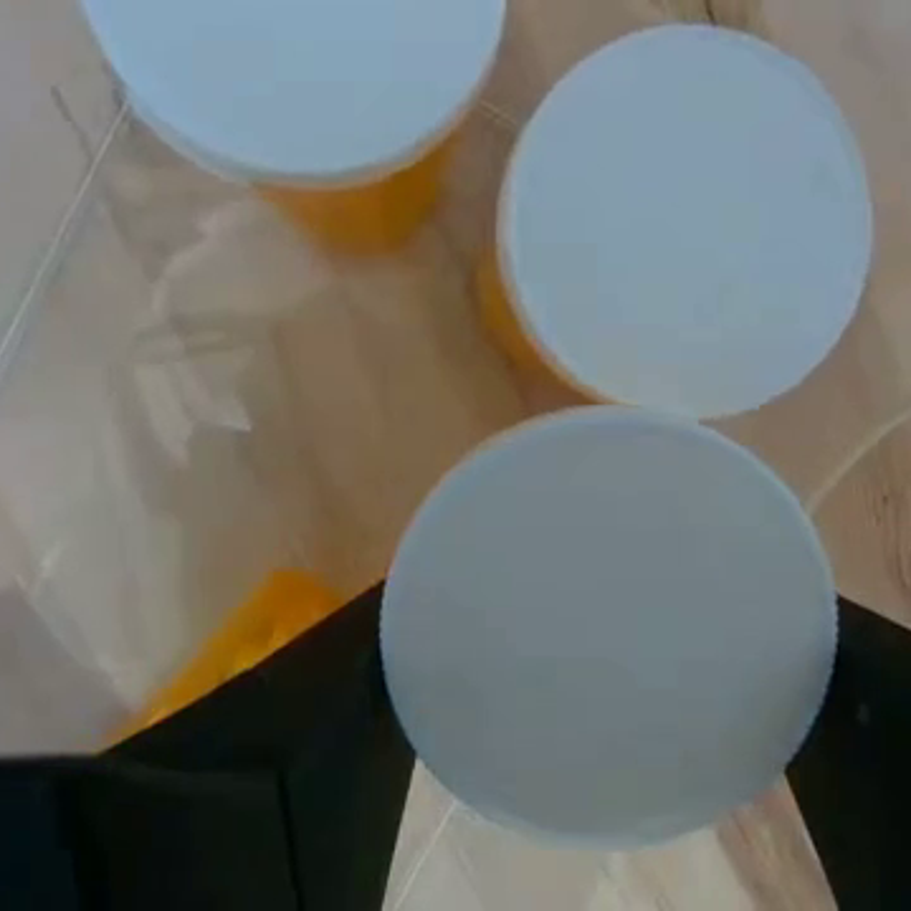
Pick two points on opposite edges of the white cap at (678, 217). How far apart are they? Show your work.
Real size ≈ 4.5 cm
Opposite edges: (507, 184), (869, 254)
Size in pixels = √((869 − 507)² + (254 − 184)²) = 369 px
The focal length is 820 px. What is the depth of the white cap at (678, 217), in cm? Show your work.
Distance from the camera = focal length × real size ÷ size in pixels = 820 × 4.5 ÷ 369 = 10.0 cm
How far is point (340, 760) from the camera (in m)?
0.07
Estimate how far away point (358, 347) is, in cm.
16.0
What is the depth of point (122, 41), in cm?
8.5
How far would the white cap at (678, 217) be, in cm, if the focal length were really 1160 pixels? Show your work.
Distance from the camera = focal length × real size ÷ size in pixels = 1160 × 4.5 ÷ 369 = 14.1 cm
